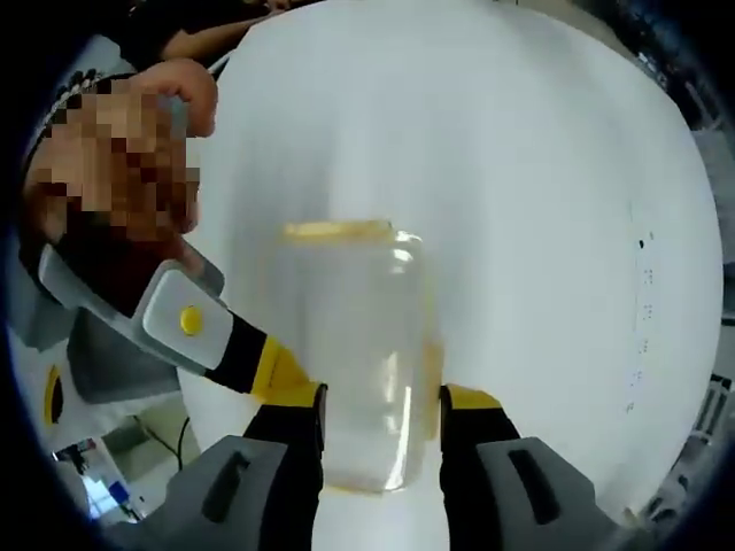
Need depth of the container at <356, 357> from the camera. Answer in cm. It's about 19.8 cm away.
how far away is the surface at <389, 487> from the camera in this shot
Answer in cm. Roughly 19.1 cm.
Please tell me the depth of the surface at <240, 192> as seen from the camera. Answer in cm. 21.7 cm, roughly.
